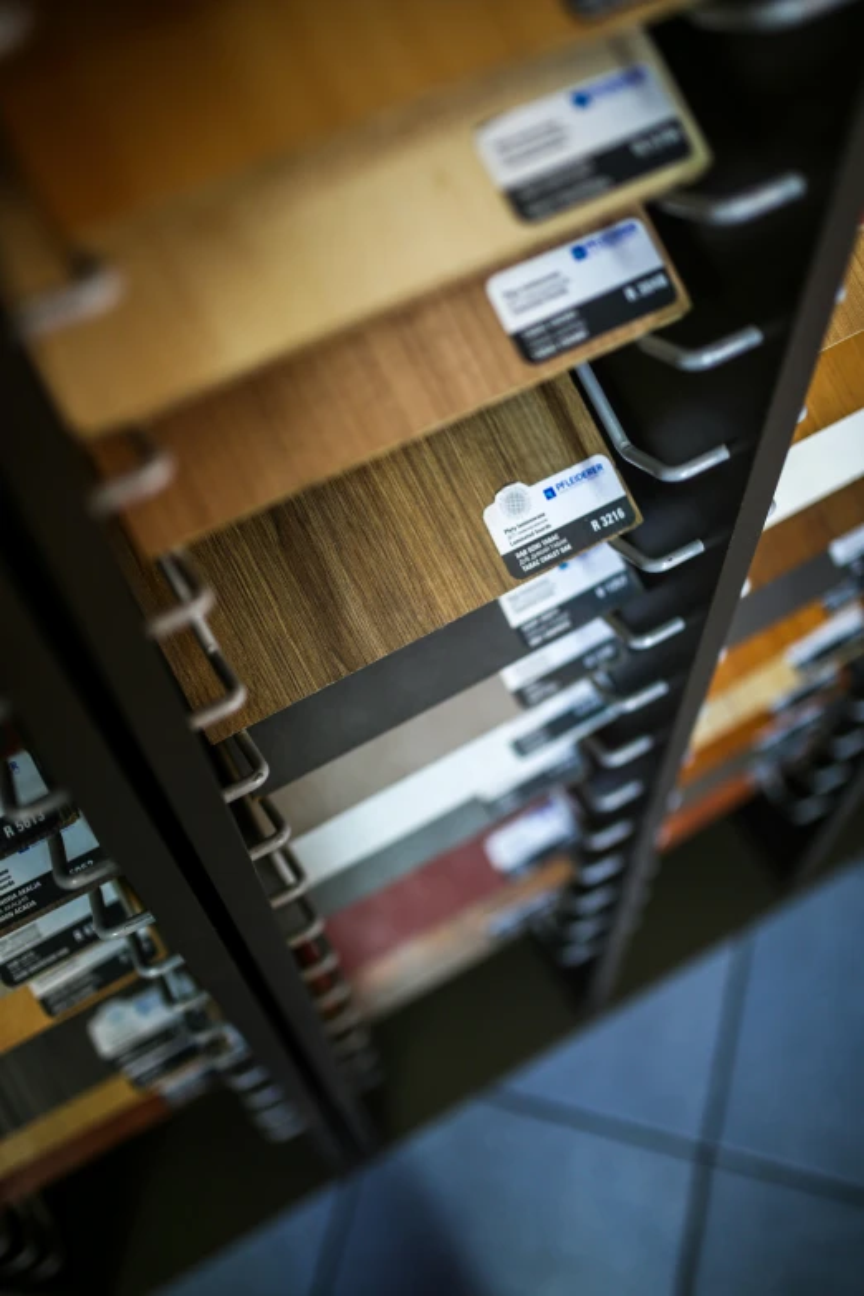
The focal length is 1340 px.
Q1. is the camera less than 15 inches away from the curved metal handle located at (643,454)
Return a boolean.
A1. false

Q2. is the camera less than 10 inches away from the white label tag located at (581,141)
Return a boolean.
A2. false

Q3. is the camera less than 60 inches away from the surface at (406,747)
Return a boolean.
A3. true

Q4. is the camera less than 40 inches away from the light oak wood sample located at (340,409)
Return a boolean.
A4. true

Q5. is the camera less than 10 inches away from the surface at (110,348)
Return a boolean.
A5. false

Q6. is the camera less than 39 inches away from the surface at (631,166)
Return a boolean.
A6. true

